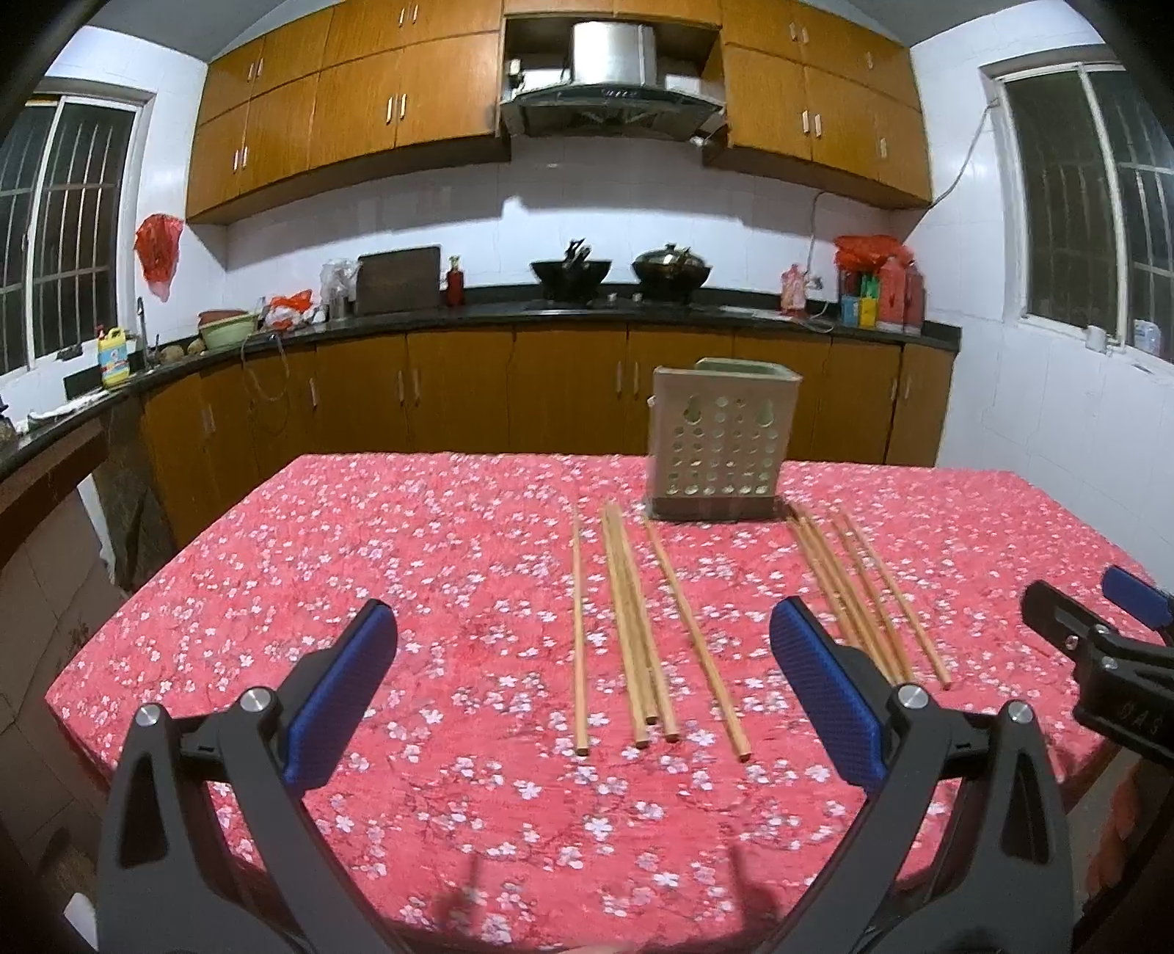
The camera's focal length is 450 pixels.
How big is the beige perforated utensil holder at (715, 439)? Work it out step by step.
Real span ≈ 15.8 cm
Edge pixels: (719, 520), (727, 359)
Span in pixels = sqrt((727 - 719)^2 + (520 - 359)^2) = 161 px
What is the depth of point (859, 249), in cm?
168.1
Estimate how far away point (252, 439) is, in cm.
146.5
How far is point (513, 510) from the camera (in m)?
0.44
